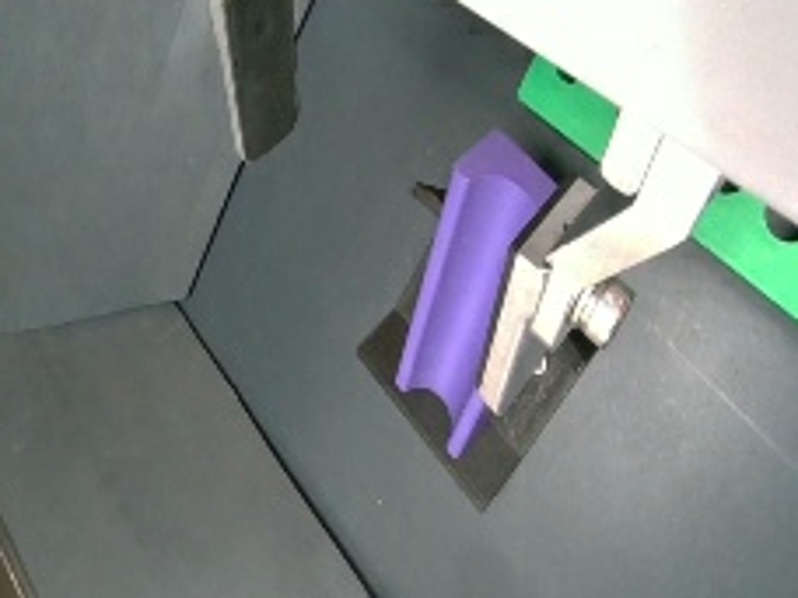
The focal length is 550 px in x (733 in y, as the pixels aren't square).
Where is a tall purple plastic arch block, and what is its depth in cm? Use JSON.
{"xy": [495, 190], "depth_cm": 25.9}
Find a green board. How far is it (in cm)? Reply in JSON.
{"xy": [733, 225], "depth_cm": 25.9}
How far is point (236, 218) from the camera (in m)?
0.484
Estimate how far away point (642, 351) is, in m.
0.328
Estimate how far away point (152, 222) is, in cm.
48.2
